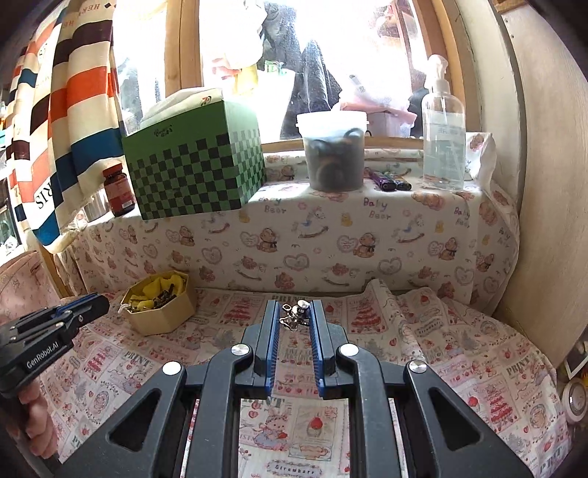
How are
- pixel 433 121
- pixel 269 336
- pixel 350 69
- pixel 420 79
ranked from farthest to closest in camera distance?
pixel 420 79 > pixel 350 69 > pixel 433 121 > pixel 269 336

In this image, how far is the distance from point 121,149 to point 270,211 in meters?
0.354

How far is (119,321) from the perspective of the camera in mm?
292

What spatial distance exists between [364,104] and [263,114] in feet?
1.375

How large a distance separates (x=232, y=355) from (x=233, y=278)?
0.289m

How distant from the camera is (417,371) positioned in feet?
0.199

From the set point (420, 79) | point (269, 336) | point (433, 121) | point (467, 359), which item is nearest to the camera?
point (269, 336)

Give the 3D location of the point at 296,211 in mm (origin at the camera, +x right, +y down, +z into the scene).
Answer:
(4, -46, 282)

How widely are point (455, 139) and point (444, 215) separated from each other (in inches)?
4.71

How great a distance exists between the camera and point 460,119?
21.7 cm

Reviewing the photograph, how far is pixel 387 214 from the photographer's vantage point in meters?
0.266

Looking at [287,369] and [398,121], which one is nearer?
[287,369]

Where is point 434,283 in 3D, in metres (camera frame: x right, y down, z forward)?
(0.221, 0.056, 0.304)

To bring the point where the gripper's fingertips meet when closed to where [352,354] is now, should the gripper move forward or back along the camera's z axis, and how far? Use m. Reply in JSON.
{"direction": "back", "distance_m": 0.055}

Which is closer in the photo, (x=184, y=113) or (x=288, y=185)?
(x=184, y=113)

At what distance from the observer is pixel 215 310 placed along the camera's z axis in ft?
1.044

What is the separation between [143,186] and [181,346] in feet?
0.742

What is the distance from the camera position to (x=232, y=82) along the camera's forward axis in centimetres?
57.7

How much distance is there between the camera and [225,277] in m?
0.355

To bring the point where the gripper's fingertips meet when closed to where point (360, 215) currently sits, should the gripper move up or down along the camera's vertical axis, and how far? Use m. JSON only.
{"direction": "up", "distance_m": 0.077}

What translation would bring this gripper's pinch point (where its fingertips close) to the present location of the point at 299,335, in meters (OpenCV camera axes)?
(0.005, 0.068, 0.130)

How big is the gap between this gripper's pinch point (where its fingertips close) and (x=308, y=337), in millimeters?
145

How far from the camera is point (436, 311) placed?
24.6 centimetres

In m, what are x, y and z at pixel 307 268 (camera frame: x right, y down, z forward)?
(0.019, 0.028, 0.321)

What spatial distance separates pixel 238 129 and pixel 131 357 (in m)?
0.330

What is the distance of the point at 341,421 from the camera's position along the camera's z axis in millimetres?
157

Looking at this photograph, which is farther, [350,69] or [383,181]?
[350,69]
